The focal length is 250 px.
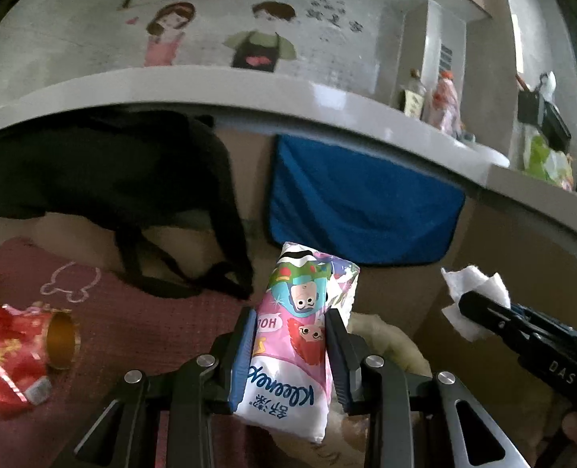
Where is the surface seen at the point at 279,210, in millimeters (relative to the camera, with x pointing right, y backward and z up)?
(-13, -349, 34)

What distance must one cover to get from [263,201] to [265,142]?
85 mm

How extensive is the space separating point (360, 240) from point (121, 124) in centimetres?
40.4

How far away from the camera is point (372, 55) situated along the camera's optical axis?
2.442 ft

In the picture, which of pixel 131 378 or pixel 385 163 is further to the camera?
pixel 385 163

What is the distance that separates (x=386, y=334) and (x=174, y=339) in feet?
1.070

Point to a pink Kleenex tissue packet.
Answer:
(299,339)

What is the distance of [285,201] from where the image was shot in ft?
1.125

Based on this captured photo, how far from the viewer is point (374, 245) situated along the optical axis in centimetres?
38.5

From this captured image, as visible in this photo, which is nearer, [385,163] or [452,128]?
[385,163]

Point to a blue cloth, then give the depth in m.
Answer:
(360,203), 0.357 m

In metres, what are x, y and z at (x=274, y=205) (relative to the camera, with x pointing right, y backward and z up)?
(-0.020, -0.345, 0.041)

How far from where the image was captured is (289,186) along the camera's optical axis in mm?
335

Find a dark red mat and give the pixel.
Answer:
[128,322]

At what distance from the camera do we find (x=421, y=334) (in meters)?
0.495

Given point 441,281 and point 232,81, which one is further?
point 441,281

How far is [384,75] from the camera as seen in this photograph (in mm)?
783

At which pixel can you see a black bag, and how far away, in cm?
[108, 171], 27.0 cm

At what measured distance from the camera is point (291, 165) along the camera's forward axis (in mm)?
325

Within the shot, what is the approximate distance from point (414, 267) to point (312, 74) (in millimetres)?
755

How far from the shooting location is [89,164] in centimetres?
26.3
